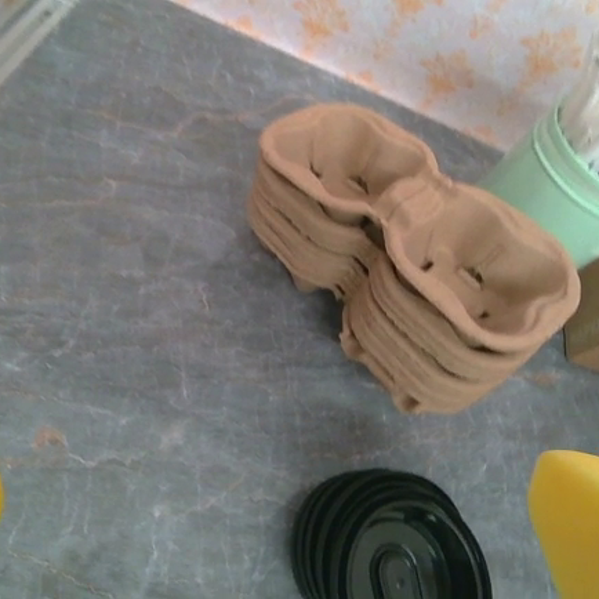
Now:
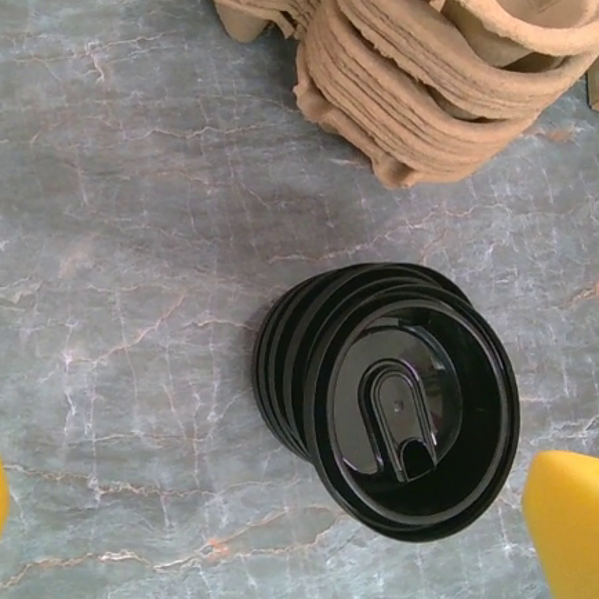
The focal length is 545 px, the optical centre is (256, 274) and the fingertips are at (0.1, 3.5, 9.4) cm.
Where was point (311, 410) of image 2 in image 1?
[335, 575]
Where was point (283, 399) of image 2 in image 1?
[314, 566]
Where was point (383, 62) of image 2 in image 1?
[400, 333]
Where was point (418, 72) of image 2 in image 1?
[422, 344]
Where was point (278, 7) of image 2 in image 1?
[333, 281]
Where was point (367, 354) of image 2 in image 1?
[378, 538]
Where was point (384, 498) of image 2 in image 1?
out of view
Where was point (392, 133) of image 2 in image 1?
[405, 376]
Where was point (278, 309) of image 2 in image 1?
[314, 495]
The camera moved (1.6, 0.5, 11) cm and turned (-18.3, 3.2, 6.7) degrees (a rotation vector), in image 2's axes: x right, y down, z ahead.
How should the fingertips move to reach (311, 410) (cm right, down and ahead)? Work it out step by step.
Same point in image 1: (335, 575)
Lens distortion: too large to triangulate
Depth by eye ≈ 18.9 cm
Right of the camera = (x - centre x) * depth / focal length = (311 - 256) * 18.9 / 545 = 1.9 cm
Down from the camera = (y - centre y) * depth / focal length = (410 - 274) * 18.9 / 545 = 4.7 cm
Offset = (right, down, depth) - fingertips = (1.9, 4.7, 18.9) - (0.1, 3.5, 9.4) = (1.8, 1.2, 9.5) cm
If I closed now, would that point be between the fingertips? no
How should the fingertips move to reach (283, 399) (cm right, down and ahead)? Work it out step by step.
Same point in image 1: (314, 566)
Lens distortion: small, but the shift is too small to rely on once the turn is undone
Depth by eye ≈ 21.1 cm
Right of the camera = (x - centre x) * depth / focal length = (283 - 256) * 21.1 / 545 = 1.0 cm
Down from the camera = (y - centre y) * depth / focal length = (399 - 274) * 21.1 / 545 = 4.8 cm
Offset = (right, down, depth) - fingertips = (1.0, 4.8, 21.1) - (0.1, 3.5, 9.4) = (0.9, 1.3, 11.7) cm
If I closed now, would that point be between the fingertips? no
